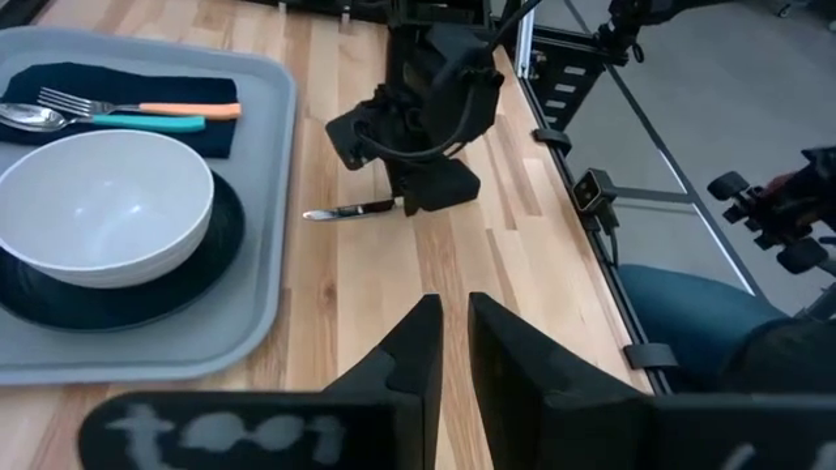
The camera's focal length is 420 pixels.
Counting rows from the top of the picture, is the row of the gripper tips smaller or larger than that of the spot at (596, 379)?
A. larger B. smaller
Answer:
B.
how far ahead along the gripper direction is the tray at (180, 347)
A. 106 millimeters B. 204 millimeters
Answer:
B.
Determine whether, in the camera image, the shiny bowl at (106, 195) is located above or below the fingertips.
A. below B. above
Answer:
B.
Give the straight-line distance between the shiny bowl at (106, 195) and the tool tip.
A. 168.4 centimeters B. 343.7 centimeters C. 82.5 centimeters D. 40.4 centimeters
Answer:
D.
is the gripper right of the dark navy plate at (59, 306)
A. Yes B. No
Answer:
A.
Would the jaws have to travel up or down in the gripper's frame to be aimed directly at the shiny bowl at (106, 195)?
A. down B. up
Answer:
A.
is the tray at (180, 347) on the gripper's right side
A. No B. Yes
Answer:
A.
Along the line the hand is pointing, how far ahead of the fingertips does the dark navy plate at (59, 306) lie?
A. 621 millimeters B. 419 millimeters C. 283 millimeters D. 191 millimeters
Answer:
D.
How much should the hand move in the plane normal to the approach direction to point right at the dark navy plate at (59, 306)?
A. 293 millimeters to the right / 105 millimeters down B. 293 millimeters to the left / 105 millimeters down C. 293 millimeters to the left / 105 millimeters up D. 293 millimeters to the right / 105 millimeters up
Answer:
B.
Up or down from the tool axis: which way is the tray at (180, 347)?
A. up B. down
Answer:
B.
